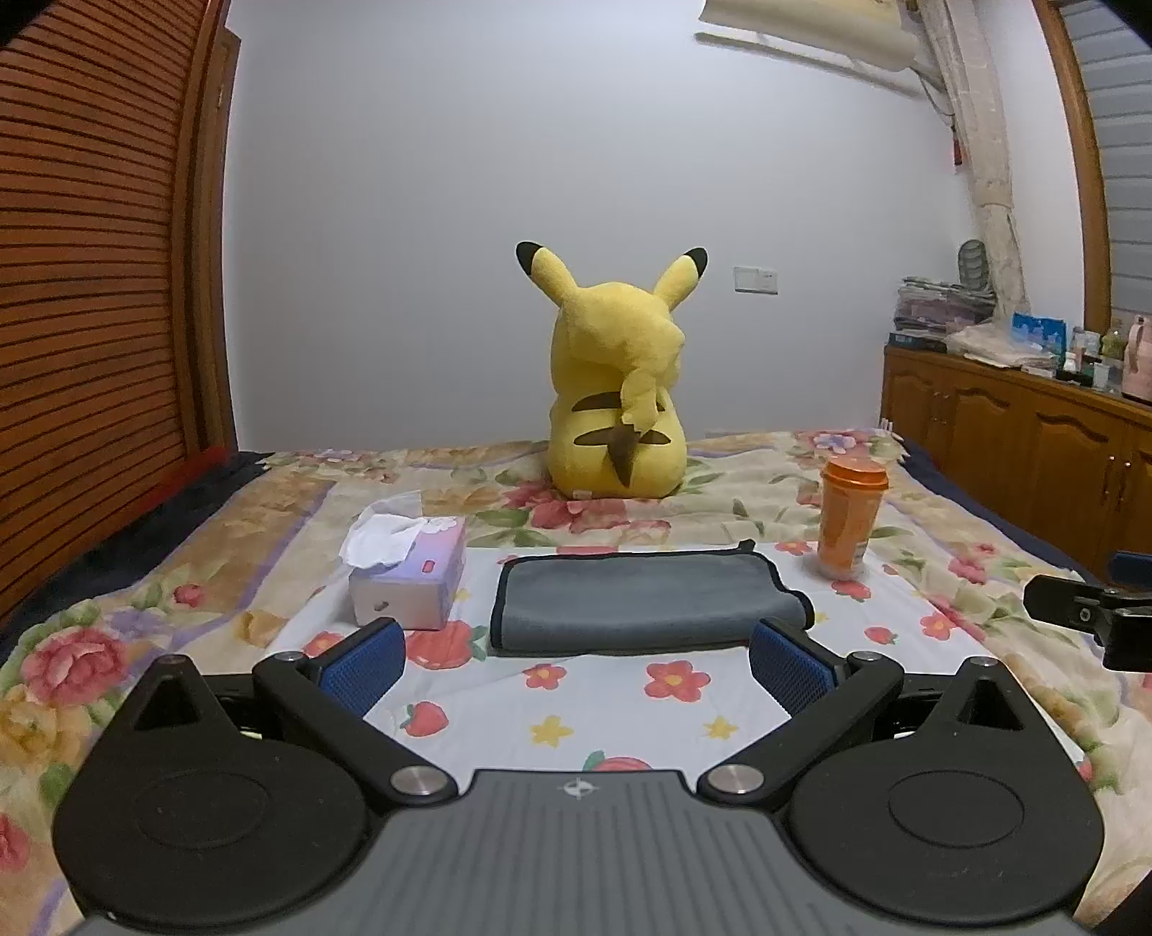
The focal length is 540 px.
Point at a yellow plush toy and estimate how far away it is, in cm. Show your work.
Position in the image: (618, 437)
Edge pixels: (603, 497), (610, 282)
Size in the image = sqrt((610 - 603)**2 + (497 - 282)**2) = 215 px
Actual size ~ 35.6 cm
Depth = focal length * actual size / size in the image = 540 * 35.6 / 215 = 89.4 cm
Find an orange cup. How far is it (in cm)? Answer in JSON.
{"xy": [854, 485], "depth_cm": 53.8}
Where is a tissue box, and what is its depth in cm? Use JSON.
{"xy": [414, 592], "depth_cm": 47.2}
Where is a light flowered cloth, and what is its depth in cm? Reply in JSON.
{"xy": [225, 592], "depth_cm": 52.3}
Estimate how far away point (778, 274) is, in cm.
176.3
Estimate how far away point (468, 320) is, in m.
1.743
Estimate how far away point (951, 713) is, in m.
0.067
